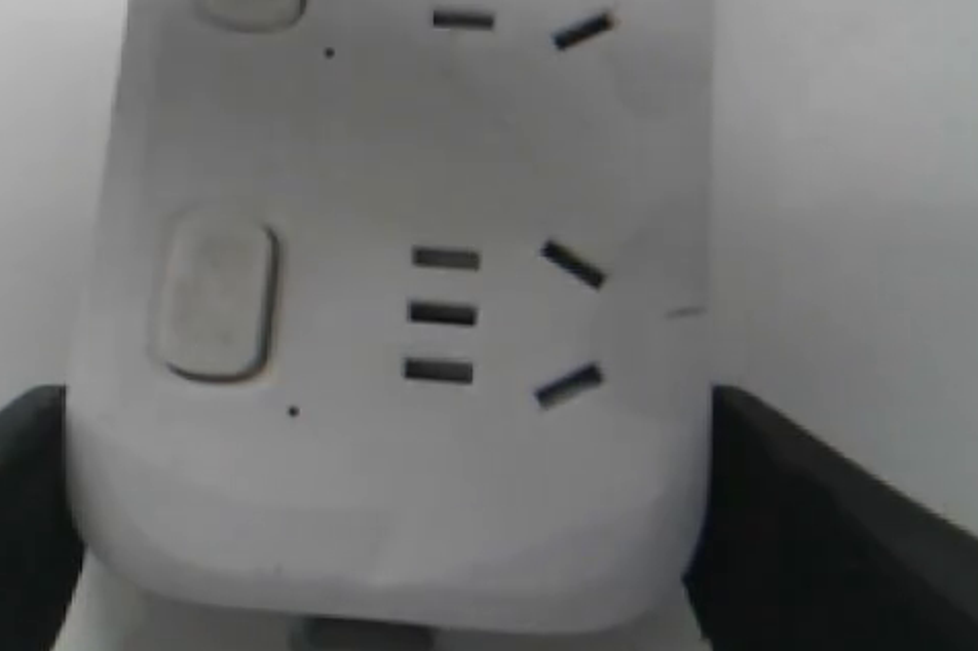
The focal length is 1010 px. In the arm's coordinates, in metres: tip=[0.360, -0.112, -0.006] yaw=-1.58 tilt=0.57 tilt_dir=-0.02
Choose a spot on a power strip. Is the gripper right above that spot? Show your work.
Power strip: at (385, 483)
Going straight down, the gripper lands at: (394, 500)
Gap right in the picture ≈ -0.001 m
Gap up in the picture ≈ 0.002 m
Picture right, in the arm's axes = (cos(yaw), sin(yaw)) = (cos(-1.58), sin(-1.58)) = (-0.009, -1.000)
Picture up, in the arm's axes = (-sin(yaw), cos(yaw)) = (1.000, -0.009)
Move = gap right × picture right + gap up × picture up = -0.001 × (-0.009, -1.000) + 0.002 × (1.000, -0.009) = (0.002, 0.001) m
Goal = tip + move = (0.360, -0.112) + (0.002, 0.001) = (0.362, -0.111) m
Distance to move = √(0.002² + 0.001²) = 0.002 m
Lined up (within 0.02 m)? 0.002 < 0.02, so yes
